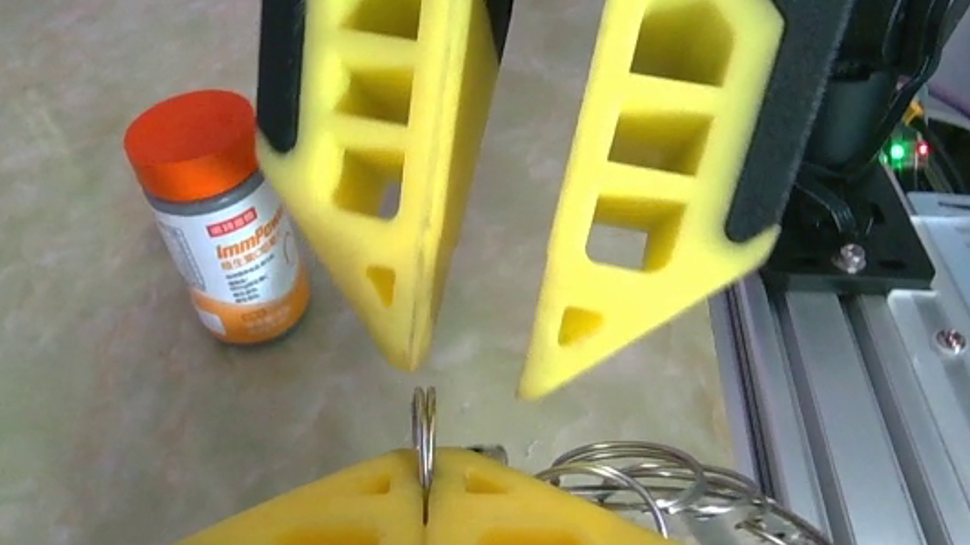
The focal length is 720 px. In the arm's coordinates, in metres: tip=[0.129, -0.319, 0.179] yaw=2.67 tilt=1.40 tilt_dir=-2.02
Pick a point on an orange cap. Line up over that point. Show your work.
Orange cap: at (192, 148)
Going straight down, the gripper lands: below the picture
Offset right in the picture ≈ -0.097 m
Offset up in the picture ≈ 0.167 m
Picture right, in the arm's axes = (cos(yaw), sin(yaw)) = (cos(2.67), sin(2.67)) = (-0.891, 0.454)
Picture up, in the arm's axes = (-sin(yaw), cos(yaw)) = (-0.454, -0.891)
Move = offset right × picture right + offset up × picture up = -0.097 × (-0.891, 0.454) + 0.167 × (-0.454, -0.891) = (0.011, -0.193) m
Target = tip + move = (0.129, -0.319) + (0.011, -0.193) = (0.140, -0.512) m
Length of the move = √(0.011² + (-0.193)²) = 0.193 m
Lined up before the move (within 0.02 m)? 0.193 ≥ 0.02, so no
